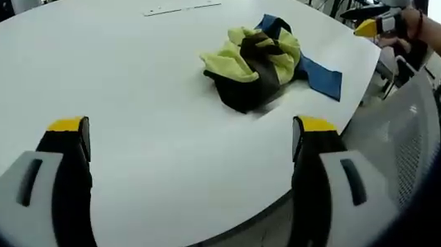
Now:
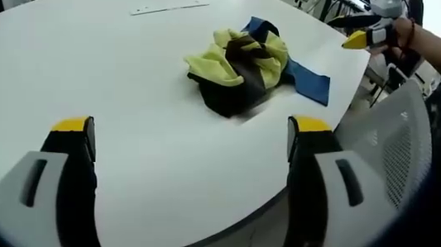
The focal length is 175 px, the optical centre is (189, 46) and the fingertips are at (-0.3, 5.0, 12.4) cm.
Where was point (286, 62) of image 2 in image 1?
[299, 58]
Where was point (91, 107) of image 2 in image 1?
[100, 107]
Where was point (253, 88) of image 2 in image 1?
[268, 84]
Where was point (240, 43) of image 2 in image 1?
[254, 40]
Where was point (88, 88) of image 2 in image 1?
[100, 89]
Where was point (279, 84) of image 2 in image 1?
[293, 80]
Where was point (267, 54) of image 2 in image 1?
[281, 51]
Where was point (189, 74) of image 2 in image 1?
[206, 72]
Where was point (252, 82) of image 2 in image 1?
[267, 78]
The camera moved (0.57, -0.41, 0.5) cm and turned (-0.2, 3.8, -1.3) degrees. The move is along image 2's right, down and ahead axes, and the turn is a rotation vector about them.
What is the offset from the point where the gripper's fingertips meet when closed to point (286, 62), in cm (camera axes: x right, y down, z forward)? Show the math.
In image 1: (299, 58)
Lens distortion: too large to triangulate
Estimated depth ≈ 29.3 cm
Right of the camera ≈ 18.4 cm
Down from the camera ≈ 2.9 cm
Offset = (right, down, depth) - fingertips = (18.4, 2.9, 29.3) - (-0.3, 5.0, 12.4) = (18.7, -2.1, 16.9) cm
Would the fingertips close on that exact spot? no
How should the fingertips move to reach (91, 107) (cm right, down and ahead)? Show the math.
In image 1: (100, 107)
Lens distortion: too large to triangulate
Estimated depth ≈ 23.9 cm
Right of the camera ≈ -15.8 cm
Down from the camera ≈ 9.9 cm
Offset = (right, down, depth) - fingertips = (-15.8, 9.9, 23.9) - (-0.3, 5.0, 12.4) = (-15.5, 4.9, 11.5) cm
Would the fingertips close on that exact spot? no
